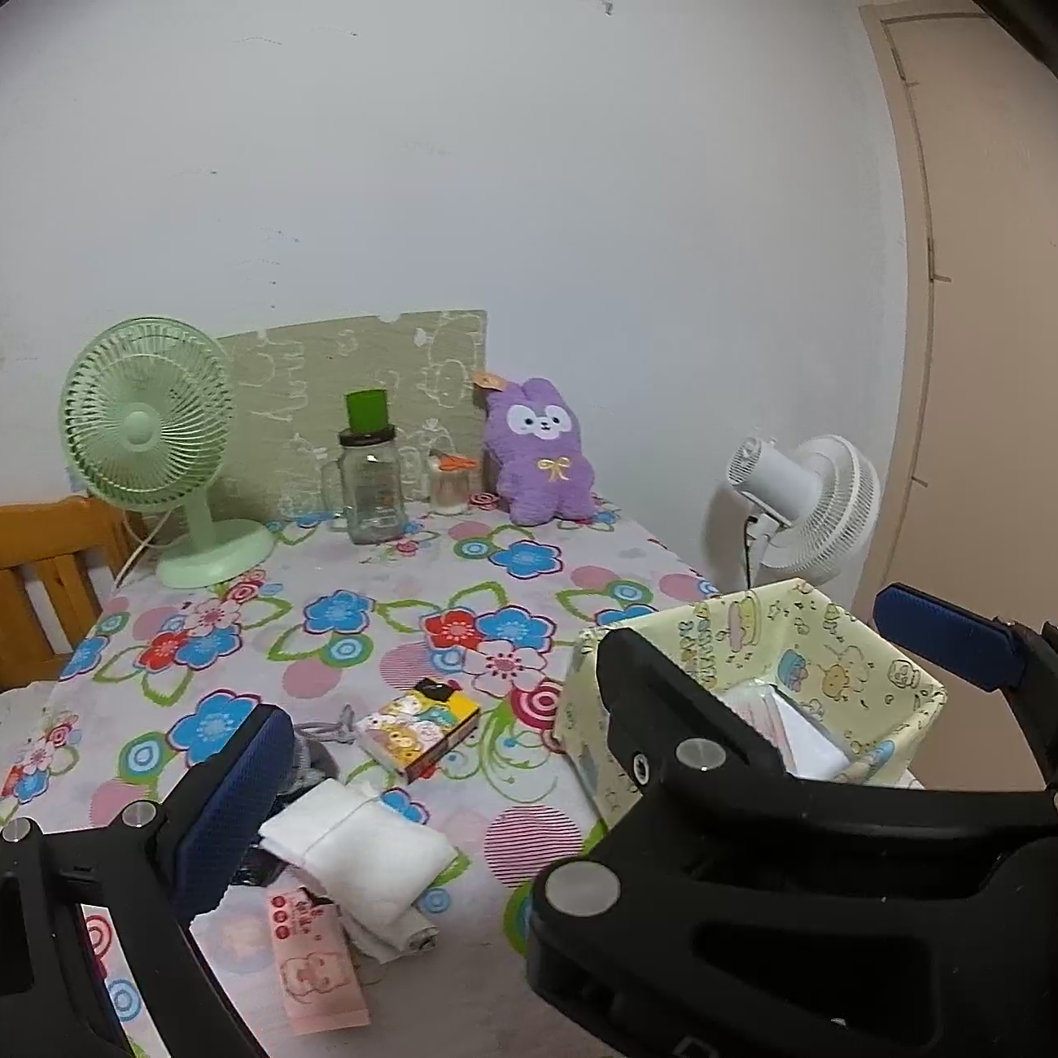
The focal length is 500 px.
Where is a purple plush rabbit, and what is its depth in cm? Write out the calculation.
Pixel: (531, 431)
Opposite edges: (495, 458), (580, 434)
Apparent span = sqrt((580 - 495)^2 + (458 - 434)^2) = 88 px
Physical span: about 12.4 cm
Depth = focal length * physical span / apparent span = 500 * 12.4 / 88 = 70.5 cm
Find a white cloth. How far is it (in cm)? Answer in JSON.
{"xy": [369, 857], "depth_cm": 22.1}
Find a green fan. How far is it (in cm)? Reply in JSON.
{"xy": [147, 409], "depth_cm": 39.5}
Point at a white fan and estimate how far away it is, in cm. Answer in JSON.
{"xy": [816, 497], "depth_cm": 71.5}
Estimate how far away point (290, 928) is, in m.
0.20
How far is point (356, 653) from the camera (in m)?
0.43
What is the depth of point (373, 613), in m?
0.48
